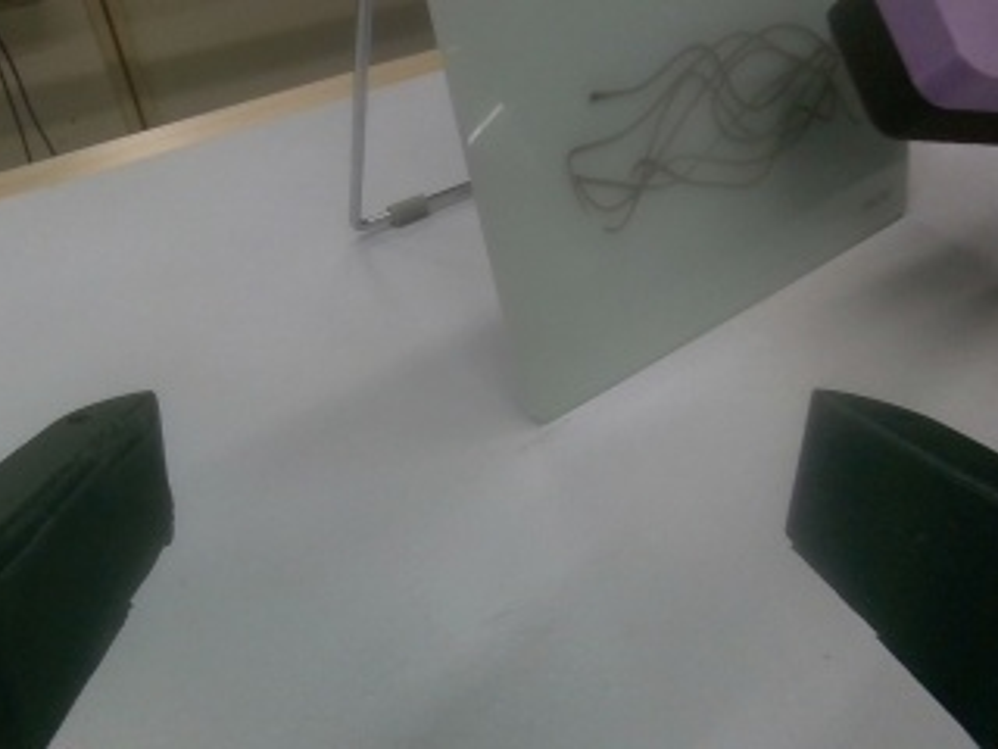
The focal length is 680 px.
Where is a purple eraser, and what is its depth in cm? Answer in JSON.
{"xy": [983, 48], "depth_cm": 18.0}
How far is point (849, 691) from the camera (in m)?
0.149
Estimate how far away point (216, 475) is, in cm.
21.0
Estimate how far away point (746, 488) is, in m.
0.192
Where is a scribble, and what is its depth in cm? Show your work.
Location: (734, 101)
Endpoints: (682, 52), (726, 185)
Size in the image = √((726 - 682)² + (185 - 52)²) = 140 px
Actual size ≈ 4.8 cm
Depth = focal length × actual size / size in the image = 680 × 4.8 / 140 = 23.3 cm
